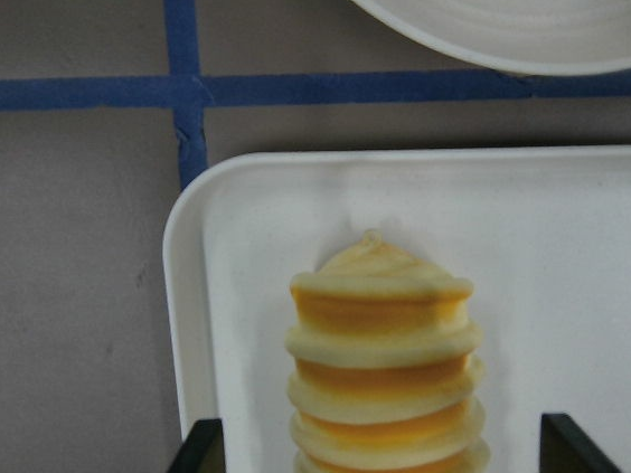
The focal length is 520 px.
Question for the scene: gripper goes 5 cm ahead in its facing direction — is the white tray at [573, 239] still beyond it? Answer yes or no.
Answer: No.
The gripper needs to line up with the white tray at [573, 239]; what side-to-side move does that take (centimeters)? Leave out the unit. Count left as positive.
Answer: -7
